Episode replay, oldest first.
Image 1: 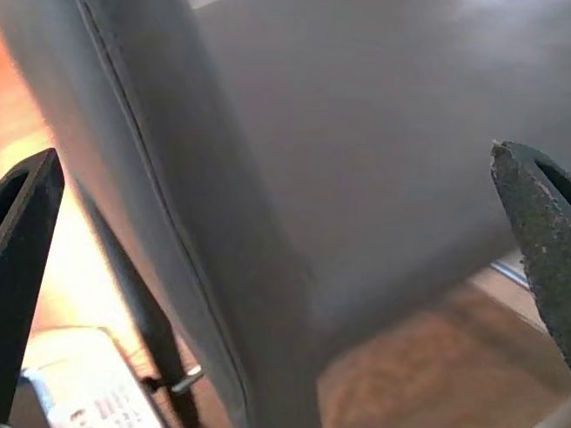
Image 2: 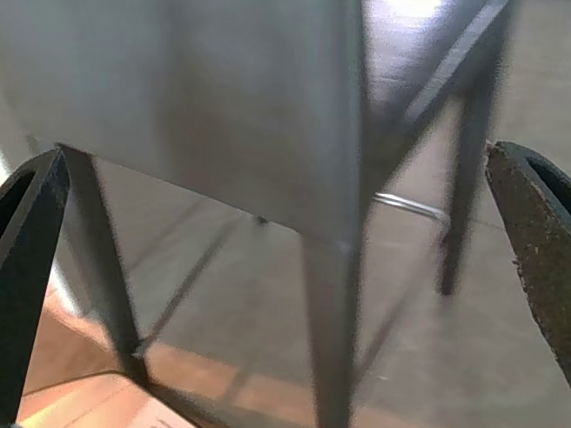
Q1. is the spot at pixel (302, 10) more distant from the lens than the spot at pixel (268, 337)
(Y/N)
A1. N.

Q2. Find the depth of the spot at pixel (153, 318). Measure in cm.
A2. ~100.2cm.

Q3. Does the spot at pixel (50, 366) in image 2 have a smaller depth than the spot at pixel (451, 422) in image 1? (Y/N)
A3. N.

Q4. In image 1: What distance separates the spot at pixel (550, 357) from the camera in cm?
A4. ~81.6cm.

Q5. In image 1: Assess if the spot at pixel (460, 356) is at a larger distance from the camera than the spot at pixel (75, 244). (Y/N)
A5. N.

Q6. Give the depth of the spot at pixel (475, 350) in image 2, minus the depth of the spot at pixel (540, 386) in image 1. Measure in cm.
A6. 14.4cm.

